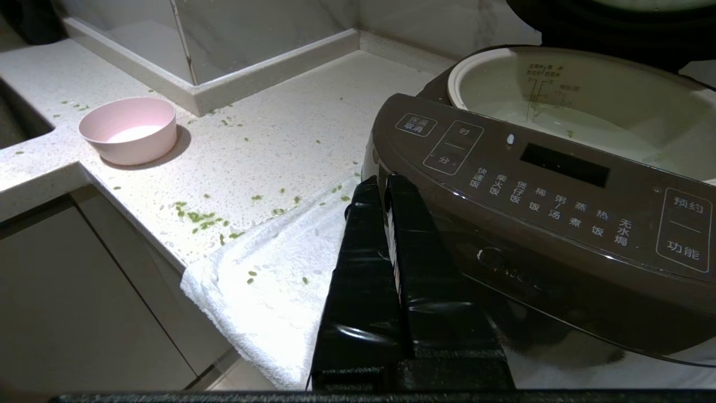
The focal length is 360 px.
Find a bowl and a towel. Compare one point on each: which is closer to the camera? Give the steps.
Bowl: at (127, 127), depth ≈ 54.3 cm
Towel: at (257, 286), depth ≈ 35.3 cm
Depths: 35.3 < 54.3
Closer to the camera: towel
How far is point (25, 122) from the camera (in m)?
0.70
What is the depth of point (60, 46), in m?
0.75
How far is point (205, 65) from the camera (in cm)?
56.1
